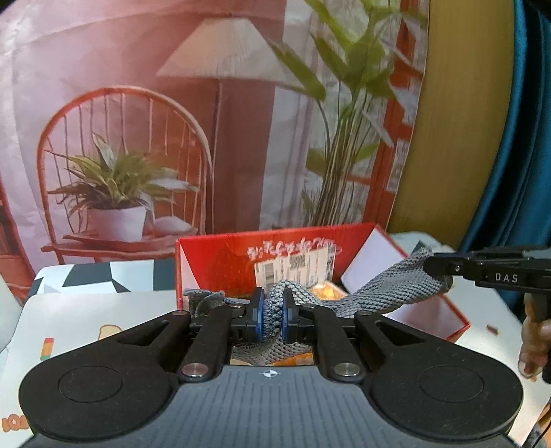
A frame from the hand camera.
Prompt: The spot at pixel (94,269) is it farther from camera than the spot at pixel (459,121)?
[A] No
[B] Yes
Response: A

Prompt: The spot at pixel (218,51) is it farther from camera than the spot at pixel (200,220)?
[A] No
[B] Yes
Response: A

Prompt: The spot at pixel (77,246) is it farther from camera than the spot at pixel (244,74)?
[A] Yes
[B] No
Response: A

Prompt: I'd like the distance from the camera to the spot at pixel (372,104).
[A] 49.2 centimetres
[B] 24.0 centimetres
Response: A

Prompt: How far is the spot at pixel (200,220) to the spot at pixel (372,104)?
[A] 78.7 centimetres
[B] 45.5 centimetres
Response: B

